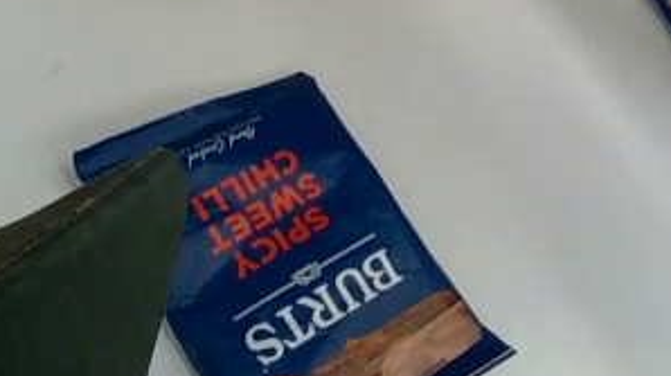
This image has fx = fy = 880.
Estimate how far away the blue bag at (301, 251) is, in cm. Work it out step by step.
True size ≈ 12.0 cm
Edge pixels: (180, 340), (386, 190)
Apparent size = √((386 - 180)² + (340 - 190)²) = 255 px
Distance from the camera = focal length × true size / apparent size = 880 × 12.0 / 255 = 41.4 cm
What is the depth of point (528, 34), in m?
0.594
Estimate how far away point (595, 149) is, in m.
0.558
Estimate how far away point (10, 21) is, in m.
0.459
